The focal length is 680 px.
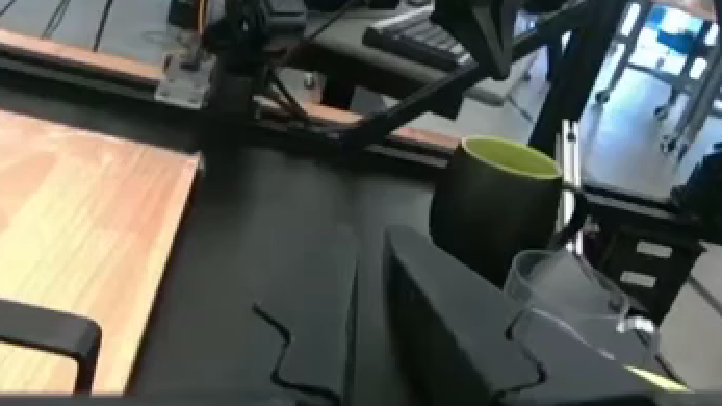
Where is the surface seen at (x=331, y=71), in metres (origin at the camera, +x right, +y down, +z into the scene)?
(-0.046, -0.202, 1.020)

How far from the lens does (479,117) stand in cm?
101.3

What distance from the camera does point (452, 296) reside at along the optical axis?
8.1cm

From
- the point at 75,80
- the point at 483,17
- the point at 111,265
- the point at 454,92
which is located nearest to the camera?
the point at 111,265

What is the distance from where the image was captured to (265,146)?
28.79 inches

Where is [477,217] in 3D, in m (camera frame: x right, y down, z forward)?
(0.092, 0.010, 0.556)

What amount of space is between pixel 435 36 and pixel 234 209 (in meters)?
0.626

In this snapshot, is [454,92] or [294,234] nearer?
[294,234]

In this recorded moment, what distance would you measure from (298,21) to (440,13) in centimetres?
20.6

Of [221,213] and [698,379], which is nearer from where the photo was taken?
[221,213]

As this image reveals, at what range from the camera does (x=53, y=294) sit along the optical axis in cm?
35.4

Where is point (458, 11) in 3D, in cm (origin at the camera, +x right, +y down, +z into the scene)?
(7.6, -15.1, 52.6)

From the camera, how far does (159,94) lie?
0.721 meters

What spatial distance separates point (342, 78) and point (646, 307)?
521 millimetres

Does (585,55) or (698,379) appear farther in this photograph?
(698,379)

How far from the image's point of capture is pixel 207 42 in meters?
0.701

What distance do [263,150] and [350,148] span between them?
0.107 m

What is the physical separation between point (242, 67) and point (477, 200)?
31.1 centimetres

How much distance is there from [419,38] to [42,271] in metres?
0.790

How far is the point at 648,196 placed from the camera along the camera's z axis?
91.9 cm

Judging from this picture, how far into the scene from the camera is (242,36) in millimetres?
681

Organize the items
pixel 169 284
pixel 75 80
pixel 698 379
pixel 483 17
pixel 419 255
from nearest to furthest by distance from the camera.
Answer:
pixel 419 255
pixel 169 284
pixel 483 17
pixel 75 80
pixel 698 379

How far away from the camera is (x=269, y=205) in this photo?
24.15 inches
